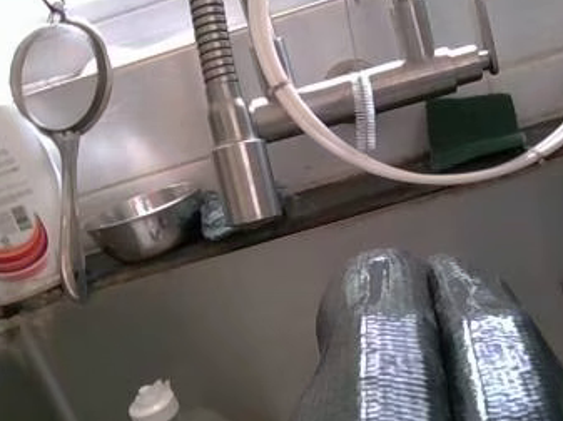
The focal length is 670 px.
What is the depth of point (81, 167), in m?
0.505
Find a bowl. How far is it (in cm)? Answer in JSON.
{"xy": [151, 224], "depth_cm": 46.5}
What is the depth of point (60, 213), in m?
0.468
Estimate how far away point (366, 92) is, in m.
0.416
